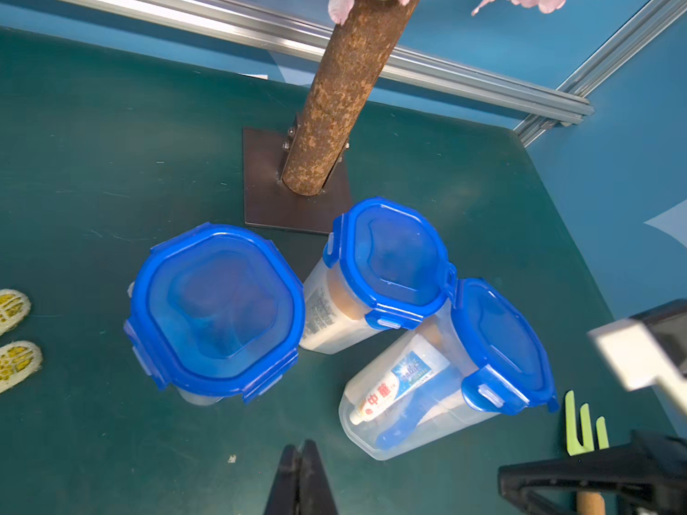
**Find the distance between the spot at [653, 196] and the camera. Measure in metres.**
Estimated at 0.556 metres.

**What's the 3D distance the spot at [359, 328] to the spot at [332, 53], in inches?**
8.2 inches or so.

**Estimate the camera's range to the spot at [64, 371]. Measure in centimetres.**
It's about 20.6 centimetres away.

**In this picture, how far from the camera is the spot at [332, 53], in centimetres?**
Somewhere near 26.2 centimetres.

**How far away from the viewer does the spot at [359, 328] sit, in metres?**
Somewhere near 0.231 metres.

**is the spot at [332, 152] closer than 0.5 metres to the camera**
Yep.

